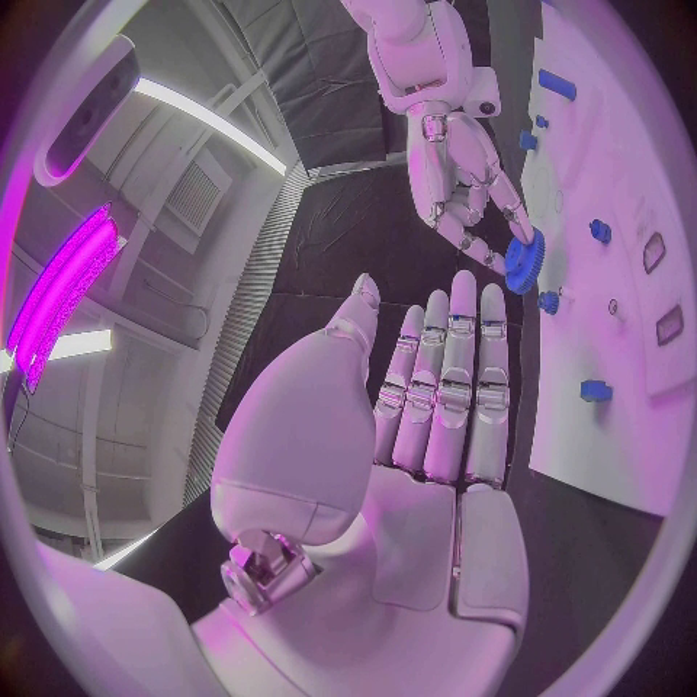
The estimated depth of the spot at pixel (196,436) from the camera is 45.9in.
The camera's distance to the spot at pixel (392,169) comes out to 39.4in.
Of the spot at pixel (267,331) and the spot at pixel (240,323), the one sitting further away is the spot at pixel (240,323).
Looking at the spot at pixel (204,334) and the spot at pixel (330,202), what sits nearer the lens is the spot at pixel (330,202).
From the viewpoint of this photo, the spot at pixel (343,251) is 38.0in away.
